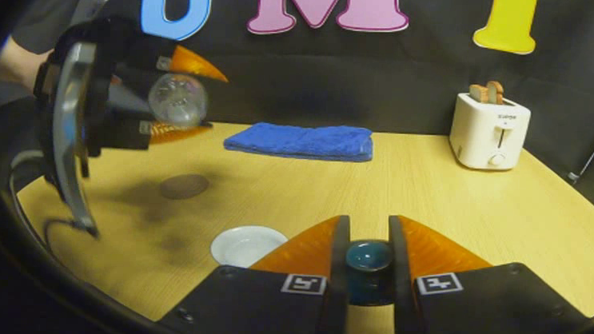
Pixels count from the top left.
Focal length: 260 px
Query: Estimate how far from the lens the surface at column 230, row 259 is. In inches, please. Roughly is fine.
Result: 11 inches
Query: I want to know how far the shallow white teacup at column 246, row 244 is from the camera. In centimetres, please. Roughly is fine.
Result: 29 centimetres
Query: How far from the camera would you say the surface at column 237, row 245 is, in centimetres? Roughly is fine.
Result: 29 centimetres
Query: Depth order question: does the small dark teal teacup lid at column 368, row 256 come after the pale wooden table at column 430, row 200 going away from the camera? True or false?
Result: false
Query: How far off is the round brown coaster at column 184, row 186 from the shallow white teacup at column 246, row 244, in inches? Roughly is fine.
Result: 10 inches
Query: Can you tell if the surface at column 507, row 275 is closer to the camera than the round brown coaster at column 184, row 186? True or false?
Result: true
